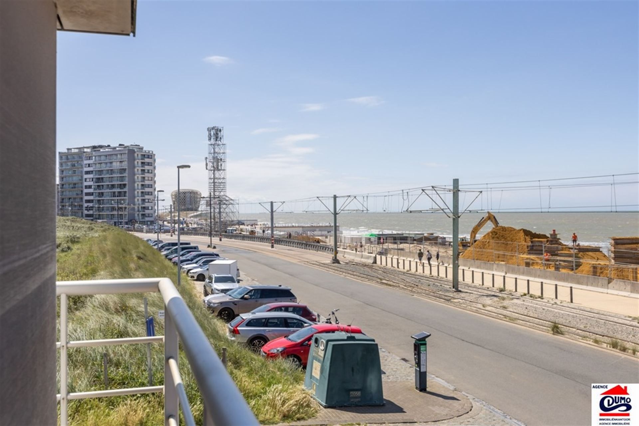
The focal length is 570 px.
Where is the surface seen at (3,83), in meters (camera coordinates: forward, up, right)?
(1.67, 0.38, -0.93)

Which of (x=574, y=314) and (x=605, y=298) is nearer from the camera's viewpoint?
(x=574, y=314)

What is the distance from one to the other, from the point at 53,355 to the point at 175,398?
4.02 feet

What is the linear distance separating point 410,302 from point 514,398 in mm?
15305

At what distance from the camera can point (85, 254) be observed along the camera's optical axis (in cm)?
2088

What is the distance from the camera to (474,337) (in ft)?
69.6

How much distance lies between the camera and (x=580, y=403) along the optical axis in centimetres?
1370

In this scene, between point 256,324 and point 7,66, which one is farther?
point 256,324

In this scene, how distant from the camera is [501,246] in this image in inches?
1948

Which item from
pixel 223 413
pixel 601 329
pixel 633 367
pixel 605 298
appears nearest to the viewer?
pixel 223 413

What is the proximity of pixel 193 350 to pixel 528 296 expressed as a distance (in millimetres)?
33156

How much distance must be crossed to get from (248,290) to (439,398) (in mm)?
12598

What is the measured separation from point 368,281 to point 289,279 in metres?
5.28

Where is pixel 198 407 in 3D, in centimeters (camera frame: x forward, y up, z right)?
(810, -278, -172)

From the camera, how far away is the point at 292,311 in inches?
842

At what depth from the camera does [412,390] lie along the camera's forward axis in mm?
14430

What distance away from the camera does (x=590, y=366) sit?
17.1m

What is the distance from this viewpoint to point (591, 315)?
2548cm

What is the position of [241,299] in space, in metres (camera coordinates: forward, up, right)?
(24.27, -3.69, -3.33)

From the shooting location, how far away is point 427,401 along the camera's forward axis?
13.6 meters

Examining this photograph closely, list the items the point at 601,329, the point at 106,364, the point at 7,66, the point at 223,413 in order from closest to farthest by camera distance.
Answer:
the point at 223,413
the point at 7,66
the point at 106,364
the point at 601,329

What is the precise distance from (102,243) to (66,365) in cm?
2466

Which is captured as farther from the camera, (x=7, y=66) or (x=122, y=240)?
(x=122, y=240)
